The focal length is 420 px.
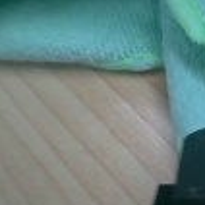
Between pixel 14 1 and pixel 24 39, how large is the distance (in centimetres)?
1.5

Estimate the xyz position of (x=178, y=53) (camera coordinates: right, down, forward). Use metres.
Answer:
(0.022, -0.014, 0.120)

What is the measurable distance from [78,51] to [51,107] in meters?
0.02

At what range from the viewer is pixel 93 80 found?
15.5cm

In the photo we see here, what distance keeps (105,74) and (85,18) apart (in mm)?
20

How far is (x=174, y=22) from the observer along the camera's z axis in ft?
0.40

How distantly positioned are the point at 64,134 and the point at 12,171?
0.02m

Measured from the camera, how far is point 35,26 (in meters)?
0.17

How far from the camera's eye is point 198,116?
0.11 meters

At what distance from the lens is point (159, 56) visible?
0.480 ft

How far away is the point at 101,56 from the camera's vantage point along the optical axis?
153 mm

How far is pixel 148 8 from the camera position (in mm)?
148

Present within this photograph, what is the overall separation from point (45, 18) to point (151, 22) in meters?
0.04

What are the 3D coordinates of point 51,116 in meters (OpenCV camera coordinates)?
(-0.016, 0.005, 0.152)

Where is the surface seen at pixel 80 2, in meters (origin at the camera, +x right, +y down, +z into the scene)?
(-0.007, -0.035, 0.159)

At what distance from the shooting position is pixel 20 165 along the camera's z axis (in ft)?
0.48

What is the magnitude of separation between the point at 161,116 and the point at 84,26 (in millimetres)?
43

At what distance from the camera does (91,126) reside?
0.15 metres
